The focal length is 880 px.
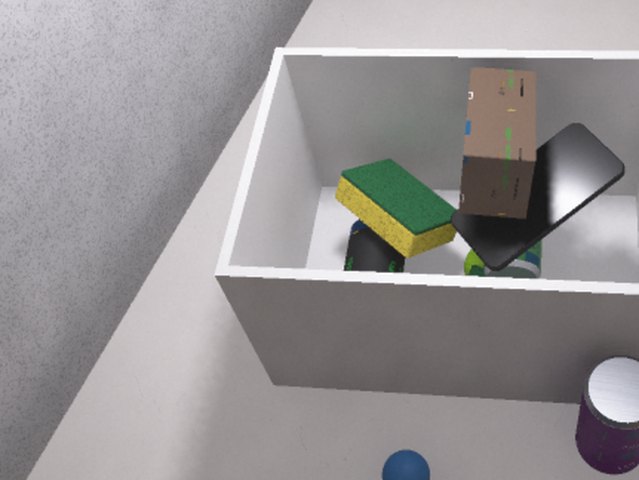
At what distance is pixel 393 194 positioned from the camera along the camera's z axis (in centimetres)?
89.7

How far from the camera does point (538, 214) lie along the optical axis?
79.0 centimetres

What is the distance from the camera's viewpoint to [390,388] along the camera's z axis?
881 millimetres

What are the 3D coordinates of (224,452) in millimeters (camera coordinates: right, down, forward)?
(-91, 208, 888)

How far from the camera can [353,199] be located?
2.981ft

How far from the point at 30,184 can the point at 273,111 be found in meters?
0.239

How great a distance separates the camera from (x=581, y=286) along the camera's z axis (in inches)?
26.36

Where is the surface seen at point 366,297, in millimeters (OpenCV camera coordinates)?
(39, 47, 728)

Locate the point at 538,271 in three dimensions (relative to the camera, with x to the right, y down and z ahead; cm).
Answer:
(20.2, 3.0, 80.1)

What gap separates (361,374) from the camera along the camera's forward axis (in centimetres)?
86.1

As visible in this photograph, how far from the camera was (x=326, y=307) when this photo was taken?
2.476ft

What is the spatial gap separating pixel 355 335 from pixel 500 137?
218 millimetres

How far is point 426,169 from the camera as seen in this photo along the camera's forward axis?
98.2 centimetres

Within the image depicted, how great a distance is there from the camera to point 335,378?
880 mm
